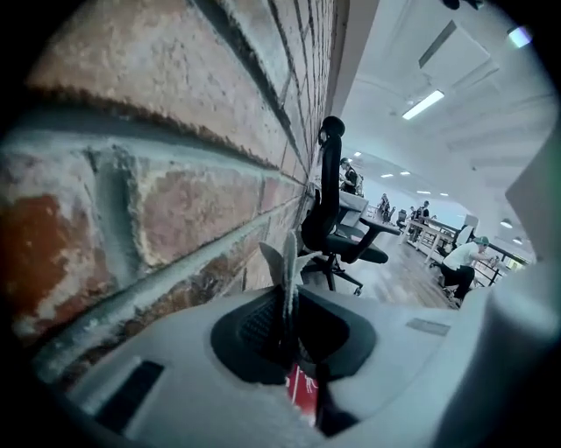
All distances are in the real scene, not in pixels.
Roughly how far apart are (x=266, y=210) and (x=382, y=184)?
520.8 cm

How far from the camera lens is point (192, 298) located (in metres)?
0.069

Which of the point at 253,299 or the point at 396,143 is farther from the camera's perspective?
the point at 396,143

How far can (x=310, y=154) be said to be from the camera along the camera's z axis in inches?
24.19

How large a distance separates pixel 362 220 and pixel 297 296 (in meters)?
0.676

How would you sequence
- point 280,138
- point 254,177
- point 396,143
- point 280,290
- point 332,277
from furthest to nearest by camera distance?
point 396,143
point 332,277
point 280,138
point 254,177
point 280,290

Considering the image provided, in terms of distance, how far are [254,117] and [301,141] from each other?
0.229m

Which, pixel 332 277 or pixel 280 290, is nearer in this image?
pixel 280 290

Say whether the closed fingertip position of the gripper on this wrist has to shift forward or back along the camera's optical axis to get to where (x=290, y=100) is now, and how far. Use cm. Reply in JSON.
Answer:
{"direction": "forward", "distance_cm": 2.0}

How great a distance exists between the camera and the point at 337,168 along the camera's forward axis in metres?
0.632

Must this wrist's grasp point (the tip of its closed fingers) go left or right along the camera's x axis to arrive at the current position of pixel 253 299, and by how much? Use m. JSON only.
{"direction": "left", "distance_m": 0.028}

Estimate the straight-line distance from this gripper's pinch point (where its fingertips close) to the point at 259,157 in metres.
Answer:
0.114

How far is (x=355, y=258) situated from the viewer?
68.6 centimetres

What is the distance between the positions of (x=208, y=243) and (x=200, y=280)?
0.027 metres

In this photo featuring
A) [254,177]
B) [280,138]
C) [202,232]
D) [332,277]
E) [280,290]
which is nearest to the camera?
[202,232]

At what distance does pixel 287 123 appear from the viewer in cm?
15.3

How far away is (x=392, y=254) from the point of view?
213.6 cm

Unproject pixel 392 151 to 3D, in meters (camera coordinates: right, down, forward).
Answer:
(2.928, -1.849, 2.723)

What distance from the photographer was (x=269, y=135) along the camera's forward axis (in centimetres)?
11.4

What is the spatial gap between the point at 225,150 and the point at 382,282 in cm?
174.6

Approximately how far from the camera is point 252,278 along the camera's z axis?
0.213 m

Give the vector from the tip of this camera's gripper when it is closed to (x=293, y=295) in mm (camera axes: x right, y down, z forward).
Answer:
(-1, -2, -27)

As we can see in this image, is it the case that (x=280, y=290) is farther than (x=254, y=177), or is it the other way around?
(x=254, y=177)

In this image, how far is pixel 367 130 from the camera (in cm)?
267.5

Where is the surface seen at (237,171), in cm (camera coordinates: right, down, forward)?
(-3.2, -3.4, 8.6)

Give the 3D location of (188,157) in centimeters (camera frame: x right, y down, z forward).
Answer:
(-4.0, -2.7, 4.6)

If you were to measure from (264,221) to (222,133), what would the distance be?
0.442ft
